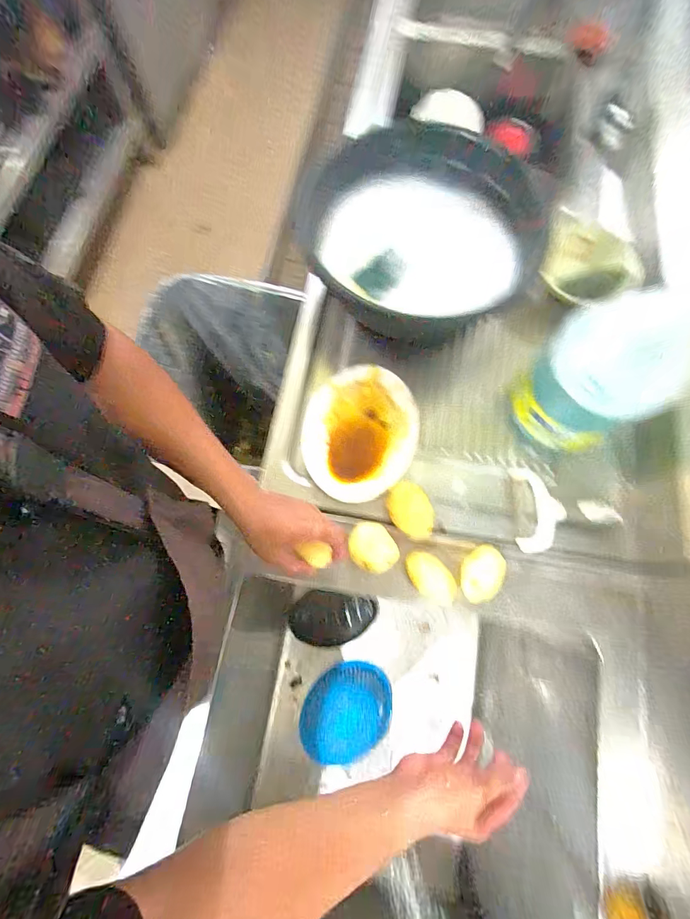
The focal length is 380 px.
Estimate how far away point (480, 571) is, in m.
0.508
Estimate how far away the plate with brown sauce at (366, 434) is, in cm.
60.4
